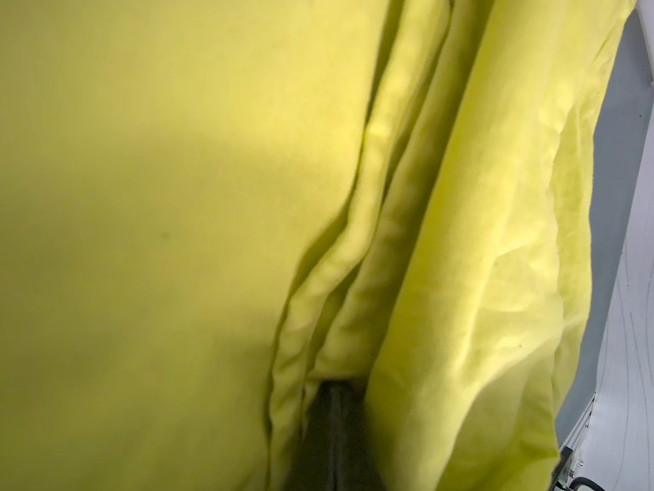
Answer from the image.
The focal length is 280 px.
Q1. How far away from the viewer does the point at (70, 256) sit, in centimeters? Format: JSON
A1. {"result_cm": 5.3}

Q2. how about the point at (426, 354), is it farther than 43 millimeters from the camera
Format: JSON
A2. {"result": true}

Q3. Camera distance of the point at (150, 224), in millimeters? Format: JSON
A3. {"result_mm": 58}

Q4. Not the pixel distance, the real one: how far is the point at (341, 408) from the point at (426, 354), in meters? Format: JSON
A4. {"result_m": 0.028}

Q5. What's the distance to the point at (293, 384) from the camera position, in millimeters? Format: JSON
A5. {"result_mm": 84}

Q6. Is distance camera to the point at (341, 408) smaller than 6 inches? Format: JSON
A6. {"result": true}

